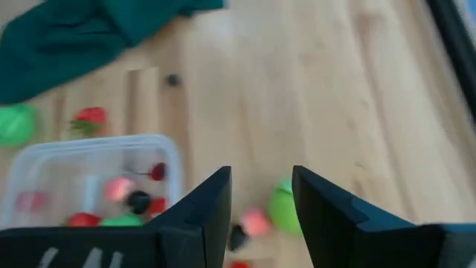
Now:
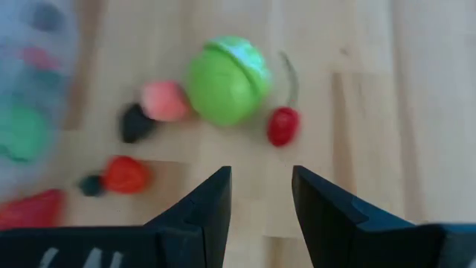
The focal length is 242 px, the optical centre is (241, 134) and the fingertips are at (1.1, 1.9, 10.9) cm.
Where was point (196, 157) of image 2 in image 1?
[279, 254]
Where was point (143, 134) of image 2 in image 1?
[242, 243]
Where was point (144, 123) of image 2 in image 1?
[242, 237]
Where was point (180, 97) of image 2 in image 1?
[264, 218]
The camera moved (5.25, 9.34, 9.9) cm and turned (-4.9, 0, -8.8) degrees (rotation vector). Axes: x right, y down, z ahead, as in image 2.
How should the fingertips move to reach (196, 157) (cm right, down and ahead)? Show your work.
Same point in image 1: (279, 254)
Lens distortion: small
Without the rotation = (279, 254) rotated by (4.9, 0, 8.8) degrees = (261, 233)
Parallax in y = 233 − 157 = 76 px
Pixels from centre = 233 − 134 = 99 px
Depth = (focal length × move down − pixels from centre × move ahead) ÷ parallax = (242 × 9.34 − 99 × 9.9) ÷ 76 = (2260.28 − 980.1) ÷ 76 = 1280.18 ÷ 76 = 16.8 cm
Right of the camera = (x − centre x) × depth ÷ focal length = (196 − 241) × 16.8 ÷ 242 = -3.1 cm
Down from the camera = (y − centre y) × depth ÷ focal length = (157 − 134) × 16.8 ÷ 242 = 1.6 cm
From the fingertips = (right, down, depth) − fingertips = (-3.1, 1.6, 16.8) − (1.1, 1.9, 10.9) = (-4.2, -0.3, 5.9) cm
Between the fingers? no
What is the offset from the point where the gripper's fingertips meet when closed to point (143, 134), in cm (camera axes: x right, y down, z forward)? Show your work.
Same point in image 1: (242, 243)
Lens distortion: small
Without the rotation = (242, 243) rotated by (4.9, 0, 8.8) degrees = (227, 218)
Parallax in x = 227 − 143 = 84 px
Pixels from centre = 227 − 241 = -14 px
Depth = (focal length × move right − pixels from centre × move ahead) ÷ parallax = (242 × 5.25 − (-14) × 9.9) ÷ 84 = (1270.5 − (-138.6)) ÷ 84 = 1409.1 ÷ 84 = 16.8 cm
Right of the camera = (x − centre x) × depth ÷ focal length = (143 − 241) × 16.8 ÷ 242 = -6.8 cm
Down from the camera = (y − centre y) × depth ÷ focal length = (134 − 134) × 16.8 ÷ 242 = 0.0 cm
From the fingertips = (right, down, depth) − fingertips = (-6.8, 0.0, 16.8) − (1.1, 1.9, 10.9) = (-7.9, -1.9, 5.9) cm
Between the fingers? no
